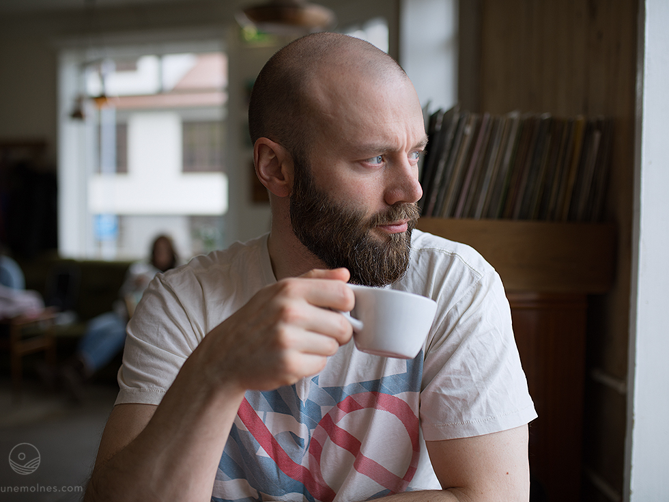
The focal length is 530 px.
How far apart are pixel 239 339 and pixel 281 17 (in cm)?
267

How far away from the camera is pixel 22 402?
13.4 feet

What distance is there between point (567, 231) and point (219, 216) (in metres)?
5.01

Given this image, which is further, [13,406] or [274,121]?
[13,406]

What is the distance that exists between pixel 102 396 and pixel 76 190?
302cm

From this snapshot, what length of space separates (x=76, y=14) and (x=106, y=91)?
34.0 inches

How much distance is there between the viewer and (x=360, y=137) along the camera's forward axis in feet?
3.04

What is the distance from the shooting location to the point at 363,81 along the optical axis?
947 mm

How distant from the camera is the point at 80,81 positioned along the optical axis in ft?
20.2

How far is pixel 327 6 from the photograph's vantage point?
493 centimetres

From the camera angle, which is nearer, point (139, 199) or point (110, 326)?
point (110, 326)

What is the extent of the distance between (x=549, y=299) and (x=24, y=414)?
375 centimetres

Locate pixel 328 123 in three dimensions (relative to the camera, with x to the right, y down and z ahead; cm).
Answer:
(-1, -23, 96)

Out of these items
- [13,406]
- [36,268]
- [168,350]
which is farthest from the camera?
[36,268]

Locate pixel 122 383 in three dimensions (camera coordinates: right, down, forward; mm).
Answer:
(-365, 228, 922)

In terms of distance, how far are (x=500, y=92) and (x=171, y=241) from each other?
3157mm

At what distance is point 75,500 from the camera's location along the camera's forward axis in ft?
8.27

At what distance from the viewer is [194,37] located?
5638 millimetres

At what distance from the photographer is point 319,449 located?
93cm

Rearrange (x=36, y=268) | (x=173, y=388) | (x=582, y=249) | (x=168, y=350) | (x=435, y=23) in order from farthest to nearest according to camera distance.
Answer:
(x=36, y=268) → (x=435, y=23) → (x=582, y=249) → (x=168, y=350) → (x=173, y=388)

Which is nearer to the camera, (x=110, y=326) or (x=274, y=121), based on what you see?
(x=274, y=121)

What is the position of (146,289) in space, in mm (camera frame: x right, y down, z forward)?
(-372, 77, 1057)

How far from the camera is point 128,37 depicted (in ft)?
19.2
